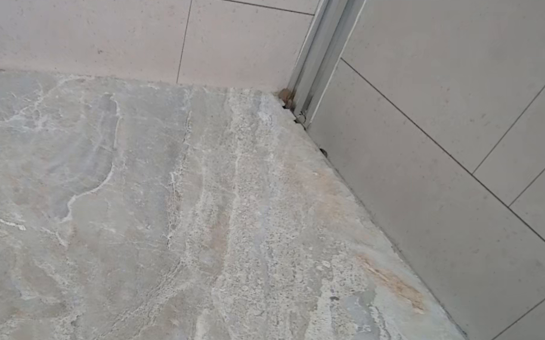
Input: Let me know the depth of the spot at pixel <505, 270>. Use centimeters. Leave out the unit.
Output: 32
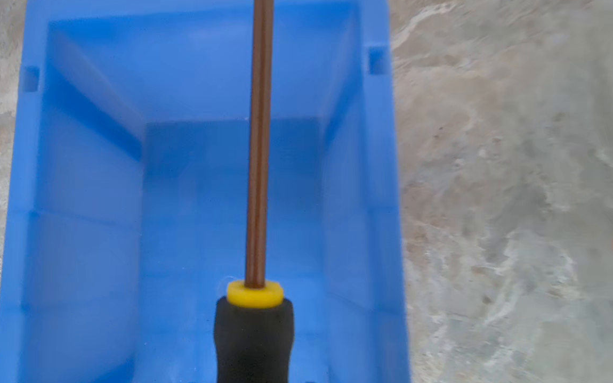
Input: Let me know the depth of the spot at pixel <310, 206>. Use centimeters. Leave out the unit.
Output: 24
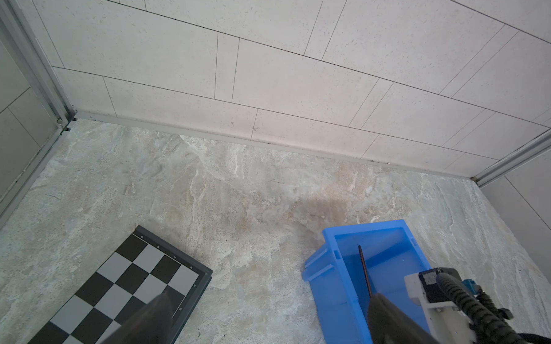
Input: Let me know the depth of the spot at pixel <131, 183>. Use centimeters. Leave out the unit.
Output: 35
